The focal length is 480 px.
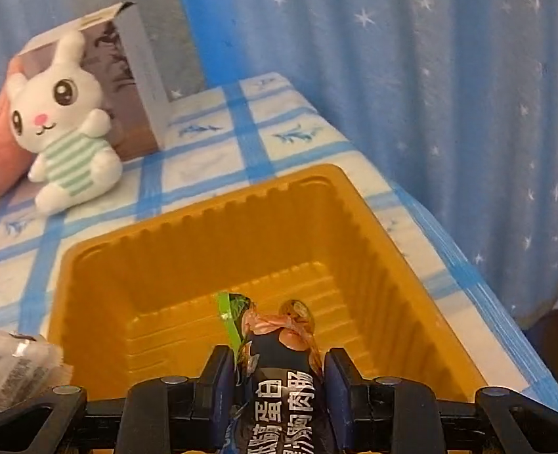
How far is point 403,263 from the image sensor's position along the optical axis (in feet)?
0.854

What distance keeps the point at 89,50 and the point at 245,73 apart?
32.1 cm

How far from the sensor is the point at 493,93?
0.771 m

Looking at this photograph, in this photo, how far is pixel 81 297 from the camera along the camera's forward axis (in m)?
0.322

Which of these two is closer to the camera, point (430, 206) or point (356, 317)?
point (356, 317)

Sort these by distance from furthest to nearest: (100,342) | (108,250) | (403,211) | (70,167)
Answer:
(70,167) → (403,211) → (108,250) → (100,342)

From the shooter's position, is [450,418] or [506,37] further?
[506,37]

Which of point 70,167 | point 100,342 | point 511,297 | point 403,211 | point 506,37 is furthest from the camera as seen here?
point 511,297

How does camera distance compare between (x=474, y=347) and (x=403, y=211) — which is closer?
(x=474, y=347)

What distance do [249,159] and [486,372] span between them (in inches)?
13.60

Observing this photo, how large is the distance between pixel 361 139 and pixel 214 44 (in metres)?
0.294

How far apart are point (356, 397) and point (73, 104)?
0.487m

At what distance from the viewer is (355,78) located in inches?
30.24

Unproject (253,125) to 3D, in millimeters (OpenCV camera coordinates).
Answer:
(-32, -126, 604)

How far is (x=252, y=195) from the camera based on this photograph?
355 mm

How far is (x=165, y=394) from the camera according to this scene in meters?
0.088

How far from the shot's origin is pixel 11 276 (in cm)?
45.6

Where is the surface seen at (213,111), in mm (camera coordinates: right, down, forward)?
(-93, -164, 685)

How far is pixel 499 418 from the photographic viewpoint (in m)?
0.077

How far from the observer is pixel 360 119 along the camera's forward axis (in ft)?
2.656

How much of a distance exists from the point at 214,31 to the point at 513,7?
496mm

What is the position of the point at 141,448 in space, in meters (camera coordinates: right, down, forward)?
(-0.021, 0.034, 0.069)
